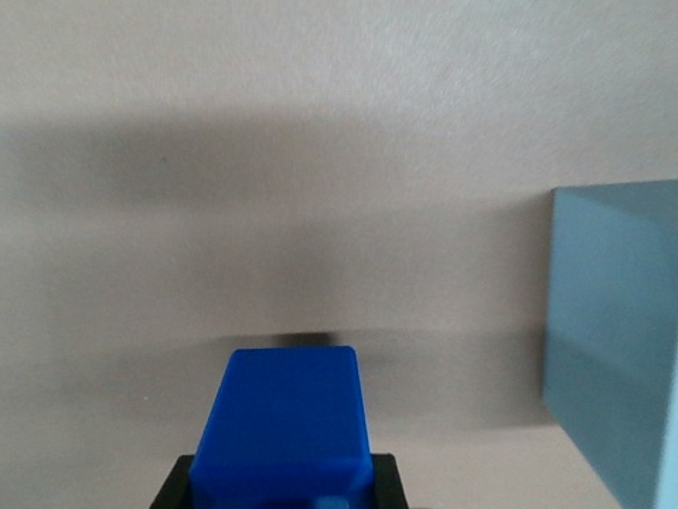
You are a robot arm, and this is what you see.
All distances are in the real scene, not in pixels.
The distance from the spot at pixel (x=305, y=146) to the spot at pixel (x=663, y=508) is 15.6 centimetres.
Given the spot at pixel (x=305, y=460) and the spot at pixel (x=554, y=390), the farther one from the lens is the spot at pixel (x=554, y=390).
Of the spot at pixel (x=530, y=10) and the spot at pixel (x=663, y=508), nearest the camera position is the spot at pixel (x=663, y=508).
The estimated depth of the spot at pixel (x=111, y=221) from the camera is 20.2 centimetres.
